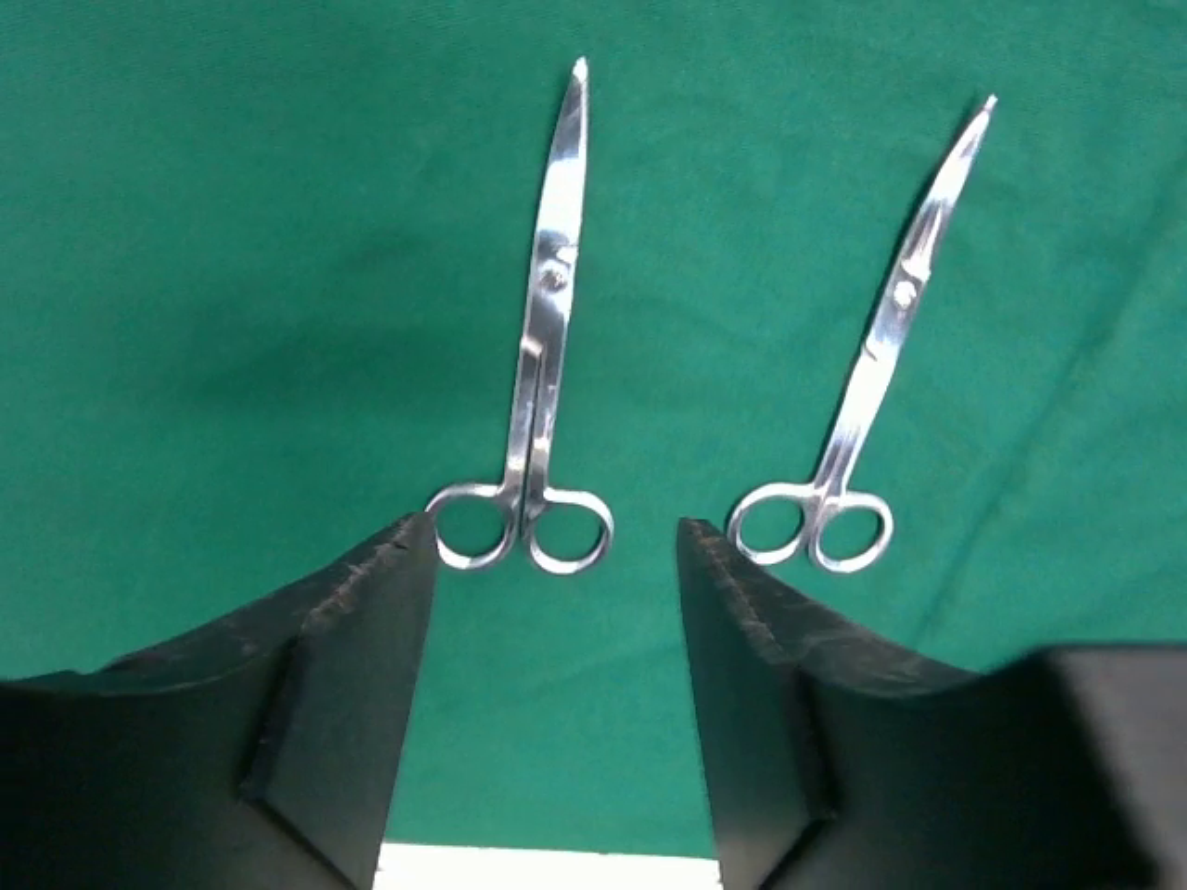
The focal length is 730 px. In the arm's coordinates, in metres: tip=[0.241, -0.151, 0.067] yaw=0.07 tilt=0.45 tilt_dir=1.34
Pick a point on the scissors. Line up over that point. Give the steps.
Scissors: pixel (826, 495)
Where the gripper would land: (533, 427)
Gap right in the picture ≈ 0.086 m
Gap up in the picture ≈ -0.027 m
Picture right, in the arm's axes = (cos(yaw), sin(yaw)) = (cos(0.07), sin(0.07)) = (0.998, 0.070)
Picture up, in the arm's axes = (-sin(yaw), cos(yaw)) = (-0.070, 0.998)
Move = gap right × picture right + gap up × picture up = 0.086 × (0.998, 0.070) + (-0.027) × (-0.070, 0.998) = (0.088, -0.021) m
Goal = tip + move = (0.241, -0.151) + (0.088, -0.021) = (0.329, -0.172) m
Distance to move = √(0.088² + (-0.021)²) = 0.090 m
Lined up to begin with (within 0.02 m)? 0.090 ≥ 0.02, so no
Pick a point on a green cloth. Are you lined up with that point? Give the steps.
Green cloth: pixel (269, 199)
Where the gripper would land: (533, 427)
Gap right in the picture ≈ -0.058 m
Gap up in the picture ≈ 0.060 m
Picture right, in the arm's axes = (cos(yaw), sin(yaw)) = (cos(0.07), sin(0.07)) = (0.998, 0.070)
Picture up, in the arm's axes = (-sin(yaw), cos(yaw)) = (-0.070, 0.998)
Move = gap right × picture right + gap up × picture up = -0.058 × (0.998, 0.070) + 0.060 × (-0.070, 0.998) = (-0.062, 0.056) m
Goal = tip + move = (0.241, -0.151) + (-0.062, 0.056) = (0.179, -0.095) m
Distance to move = √((-0.062)² + 0.056²) = 0.084 m
Lined up (within 0.02 m)? 0.084 ≥ 0.02, so no
